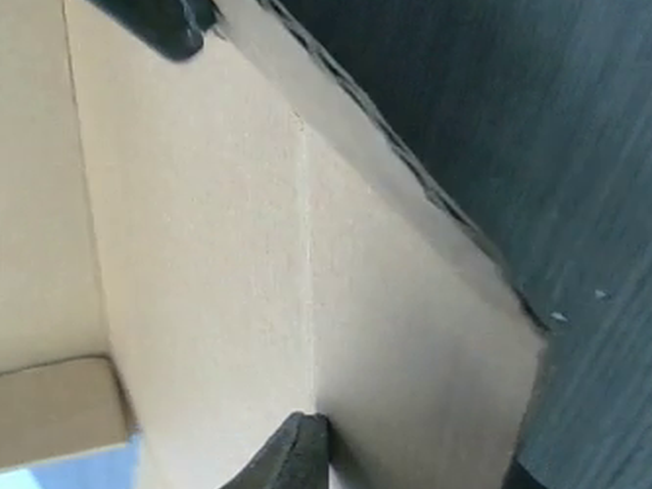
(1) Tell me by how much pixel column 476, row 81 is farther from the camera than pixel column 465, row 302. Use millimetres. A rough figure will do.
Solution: 82 mm
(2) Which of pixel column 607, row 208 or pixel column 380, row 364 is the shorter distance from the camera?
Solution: pixel column 380, row 364
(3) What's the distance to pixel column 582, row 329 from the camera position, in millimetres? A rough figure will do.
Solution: 174 mm
